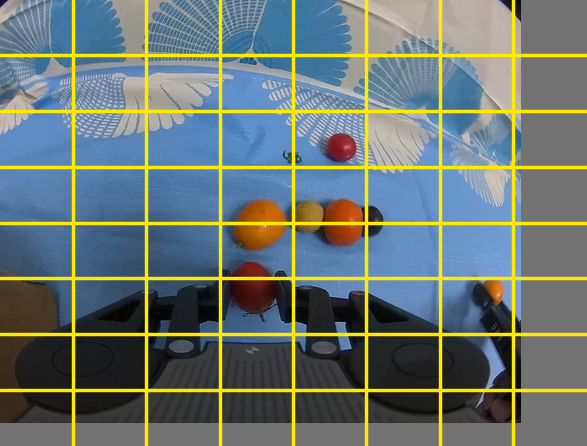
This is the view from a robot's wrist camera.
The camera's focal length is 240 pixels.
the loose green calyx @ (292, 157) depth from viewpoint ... 233 mm
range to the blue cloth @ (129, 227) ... 183 mm
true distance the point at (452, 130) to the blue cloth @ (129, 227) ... 527 mm
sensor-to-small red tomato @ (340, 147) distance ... 229 mm
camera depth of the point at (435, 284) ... 197 mm
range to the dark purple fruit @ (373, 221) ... 194 mm
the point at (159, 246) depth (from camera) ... 180 mm
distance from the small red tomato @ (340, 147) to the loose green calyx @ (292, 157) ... 52 mm
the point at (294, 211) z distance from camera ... 200 mm
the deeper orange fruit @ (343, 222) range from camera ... 182 mm
